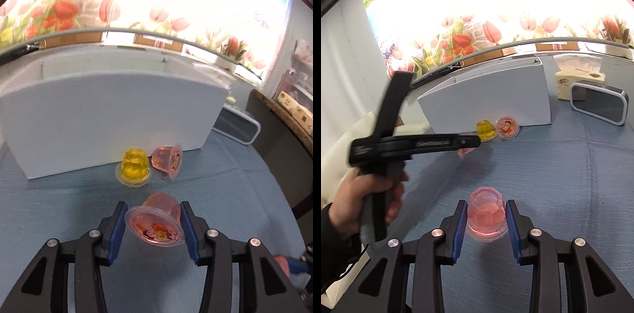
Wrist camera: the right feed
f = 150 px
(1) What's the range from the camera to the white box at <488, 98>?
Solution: Approx. 0.271 meters
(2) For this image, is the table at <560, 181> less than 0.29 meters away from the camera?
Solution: Yes
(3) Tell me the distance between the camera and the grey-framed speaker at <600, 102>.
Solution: Approx. 0.206 meters
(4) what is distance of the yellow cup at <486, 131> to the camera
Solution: Approx. 0.291 meters
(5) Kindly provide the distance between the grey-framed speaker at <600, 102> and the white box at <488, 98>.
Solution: Approx. 0.232 meters
